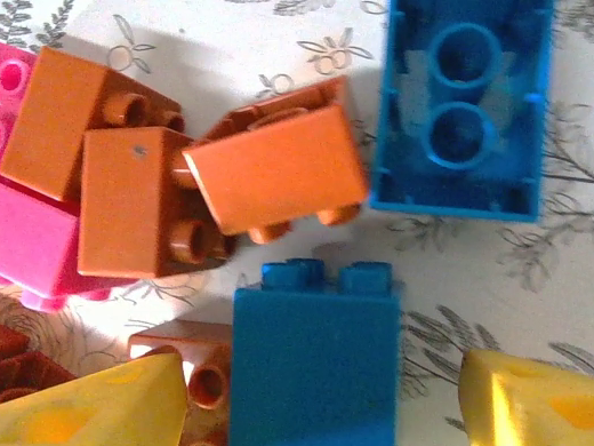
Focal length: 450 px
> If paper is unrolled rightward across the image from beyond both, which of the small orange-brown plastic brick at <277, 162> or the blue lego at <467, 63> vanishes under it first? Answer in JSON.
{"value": "the small orange-brown plastic brick"}
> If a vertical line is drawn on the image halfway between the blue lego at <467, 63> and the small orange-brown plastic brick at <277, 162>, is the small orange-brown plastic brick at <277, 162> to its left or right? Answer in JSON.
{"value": "left"}
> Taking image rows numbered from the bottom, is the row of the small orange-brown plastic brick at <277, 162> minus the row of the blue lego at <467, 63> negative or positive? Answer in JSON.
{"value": "negative"}
